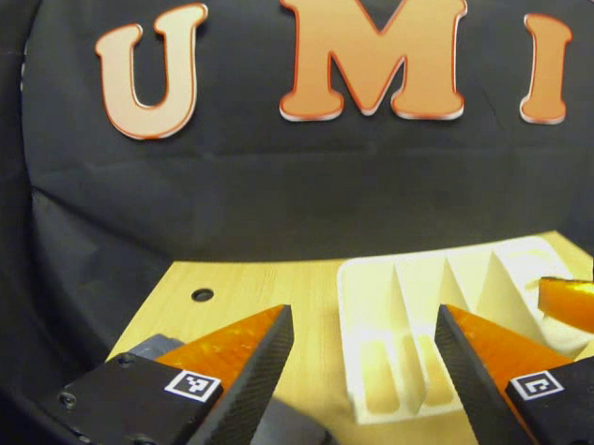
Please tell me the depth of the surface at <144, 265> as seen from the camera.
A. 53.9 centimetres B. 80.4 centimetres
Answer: B.
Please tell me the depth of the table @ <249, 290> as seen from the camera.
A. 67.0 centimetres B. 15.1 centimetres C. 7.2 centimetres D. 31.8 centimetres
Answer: A.
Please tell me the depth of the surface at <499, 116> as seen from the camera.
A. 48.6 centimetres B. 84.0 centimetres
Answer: A.
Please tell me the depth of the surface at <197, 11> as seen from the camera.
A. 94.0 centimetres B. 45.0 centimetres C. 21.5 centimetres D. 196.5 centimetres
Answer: B.
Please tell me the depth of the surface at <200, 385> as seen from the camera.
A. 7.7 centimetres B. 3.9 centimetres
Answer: A.
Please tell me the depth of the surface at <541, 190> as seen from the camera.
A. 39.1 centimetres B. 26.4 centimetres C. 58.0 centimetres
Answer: C.
